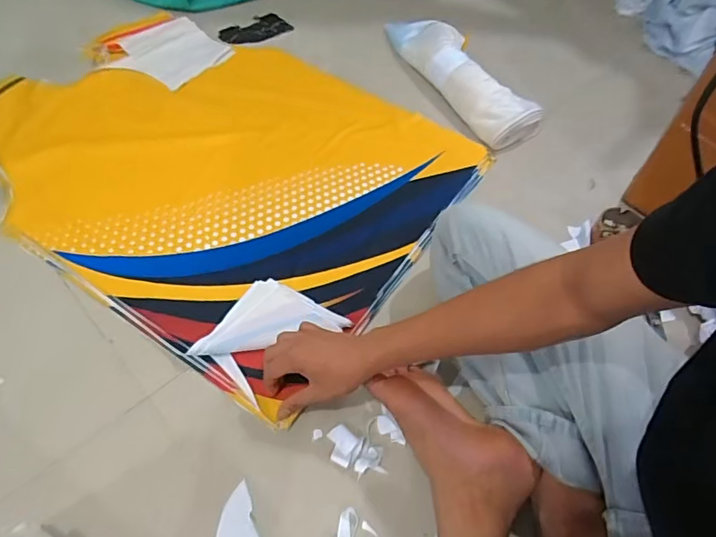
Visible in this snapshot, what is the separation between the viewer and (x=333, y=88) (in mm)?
941

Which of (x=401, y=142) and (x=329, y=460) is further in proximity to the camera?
(x=401, y=142)

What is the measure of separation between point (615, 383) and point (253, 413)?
1.373 feet

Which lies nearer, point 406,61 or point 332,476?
point 332,476

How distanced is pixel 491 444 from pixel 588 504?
0.115 meters

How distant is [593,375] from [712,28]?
1.084m

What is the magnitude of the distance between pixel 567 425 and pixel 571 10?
3.965ft

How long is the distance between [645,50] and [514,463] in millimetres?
1124

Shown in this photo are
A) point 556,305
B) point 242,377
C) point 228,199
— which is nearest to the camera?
point 556,305

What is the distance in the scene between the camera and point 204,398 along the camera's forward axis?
63.4cm

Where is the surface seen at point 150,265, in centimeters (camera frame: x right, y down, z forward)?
(-28.8, -0.6, 72.9)

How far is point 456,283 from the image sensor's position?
0.616m

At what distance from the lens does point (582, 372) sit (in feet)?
1.738

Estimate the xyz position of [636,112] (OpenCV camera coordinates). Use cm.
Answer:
(66.2, -37.0, 111.1)

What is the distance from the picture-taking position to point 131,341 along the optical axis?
67.0 cm

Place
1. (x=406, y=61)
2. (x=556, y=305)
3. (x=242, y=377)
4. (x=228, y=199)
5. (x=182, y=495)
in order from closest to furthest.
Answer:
(x=556, y=305) < (x=182, y=495) < (x=242, y=377) < (x=228, y=199) < (x=406, y=61)

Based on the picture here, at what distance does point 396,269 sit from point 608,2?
1116 mm

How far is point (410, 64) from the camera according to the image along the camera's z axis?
1.041m

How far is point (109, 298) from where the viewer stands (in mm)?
703

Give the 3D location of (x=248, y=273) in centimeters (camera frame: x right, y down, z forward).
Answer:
(-15.1, 0.6, 72.0)

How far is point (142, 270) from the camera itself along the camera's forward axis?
2.373 ft

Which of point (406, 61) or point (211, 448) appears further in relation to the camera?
point (406, 61)

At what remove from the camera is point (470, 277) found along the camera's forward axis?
607 mm
